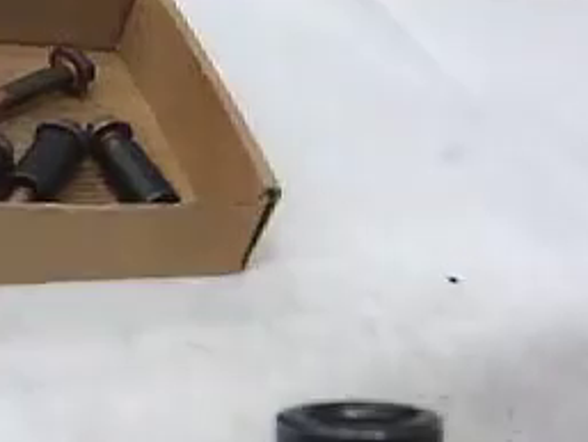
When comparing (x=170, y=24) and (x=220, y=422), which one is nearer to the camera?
(x=220, y=422)

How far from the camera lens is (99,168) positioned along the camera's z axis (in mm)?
442

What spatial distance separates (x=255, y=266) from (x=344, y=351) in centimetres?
5.0

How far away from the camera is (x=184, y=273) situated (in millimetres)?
415

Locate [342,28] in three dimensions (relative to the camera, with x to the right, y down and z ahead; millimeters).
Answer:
(26, -104, 615)

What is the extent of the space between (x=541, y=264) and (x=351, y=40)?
0.588 ft

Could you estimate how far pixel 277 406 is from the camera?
1.243 ft

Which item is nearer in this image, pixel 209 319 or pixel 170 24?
pixel 209 319

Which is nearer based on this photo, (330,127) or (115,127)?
(115,127)

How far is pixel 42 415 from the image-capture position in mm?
345

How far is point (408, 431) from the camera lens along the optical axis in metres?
0.11

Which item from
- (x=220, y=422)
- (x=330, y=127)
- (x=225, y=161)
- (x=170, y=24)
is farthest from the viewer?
(x=330, y=127)

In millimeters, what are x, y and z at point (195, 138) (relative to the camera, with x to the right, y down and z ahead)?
(-39, -33, 455)

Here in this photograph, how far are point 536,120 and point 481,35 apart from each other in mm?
87

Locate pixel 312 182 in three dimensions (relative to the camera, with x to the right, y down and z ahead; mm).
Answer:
(8, -17, 492)

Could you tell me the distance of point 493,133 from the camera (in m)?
0.58

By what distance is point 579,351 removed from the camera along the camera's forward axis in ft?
1.50

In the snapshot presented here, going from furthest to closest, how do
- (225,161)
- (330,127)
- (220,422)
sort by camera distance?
(330,127)
(225,161)
(220,422)

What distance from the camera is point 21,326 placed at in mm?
371

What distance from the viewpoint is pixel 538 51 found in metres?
0.68

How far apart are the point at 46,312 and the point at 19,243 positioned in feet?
0.08

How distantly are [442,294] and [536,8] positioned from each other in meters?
0.33

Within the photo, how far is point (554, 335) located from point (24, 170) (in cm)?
22.0
